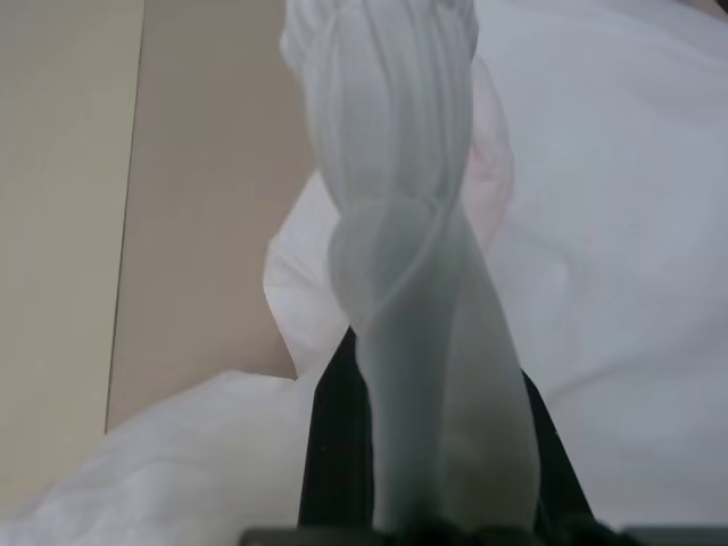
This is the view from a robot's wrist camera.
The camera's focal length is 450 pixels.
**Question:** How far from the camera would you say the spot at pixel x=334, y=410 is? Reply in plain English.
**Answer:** I'd estimate 70 mm.

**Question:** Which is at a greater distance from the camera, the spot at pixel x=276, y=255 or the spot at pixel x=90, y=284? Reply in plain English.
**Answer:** The spot at pixel x=90, y=284.

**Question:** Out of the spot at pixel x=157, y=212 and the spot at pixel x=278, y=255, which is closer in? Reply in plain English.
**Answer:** The spot at pixel x=278, y=255 is nearer the lens.

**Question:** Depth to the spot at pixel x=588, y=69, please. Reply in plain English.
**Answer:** It's roughly 230 mm from the lens.

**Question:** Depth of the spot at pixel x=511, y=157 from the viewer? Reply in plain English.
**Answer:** 204 mm, roughly.

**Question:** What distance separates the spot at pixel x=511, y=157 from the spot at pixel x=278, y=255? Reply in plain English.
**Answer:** Straight line: 117 mm.

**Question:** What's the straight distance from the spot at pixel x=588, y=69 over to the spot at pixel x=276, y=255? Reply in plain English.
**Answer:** I'd say 186 mm.

